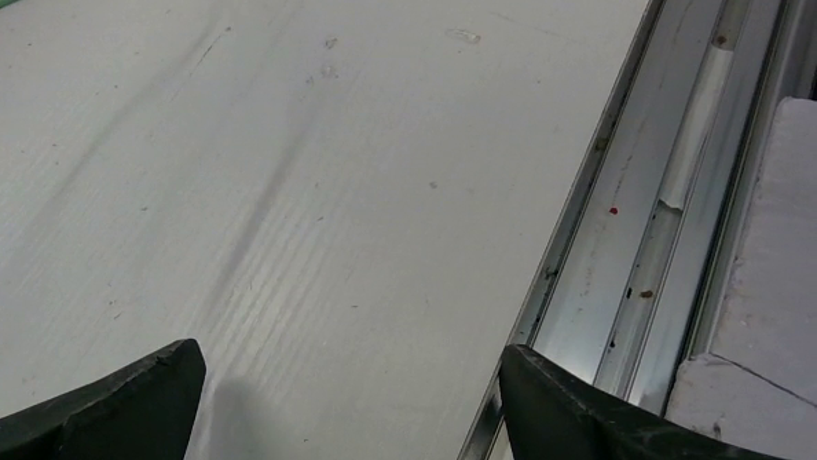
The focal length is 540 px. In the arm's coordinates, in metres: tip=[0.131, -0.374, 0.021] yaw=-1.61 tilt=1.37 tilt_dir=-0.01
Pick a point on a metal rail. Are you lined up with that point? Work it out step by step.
Metal rail: at (625, 276)
Spot straight below the gripper: (351, 363)
Offset right in the picture ≈ 0.079 m
Offset up in the picture ≈ 0.022 m
Picture right, in the arm's axes = (cos(yaw), sin(yaw)) = (cos(-1.61), sin(-1.61)) = (-0.039, -0.999)
Picture up, in the arm's axes = (-sin(yaw), cos(yaw)) = (0.999, -0.039)
Move = offset right × picture right + offset up × picture up = 0.079 × (-0.039, -0.999) + 0.022 × (0.999, -0.039) = (0.019, -0.080) m
Target = tip + move = (0.131, -0.374) + (0.019, -0.080) = (0.150, -0.454) m
Distance to move = √(0.019² + (-0.080)²) = 0.082 m
Lined up (within 0.02 m)? 0.082 ≥ 0.02, so no
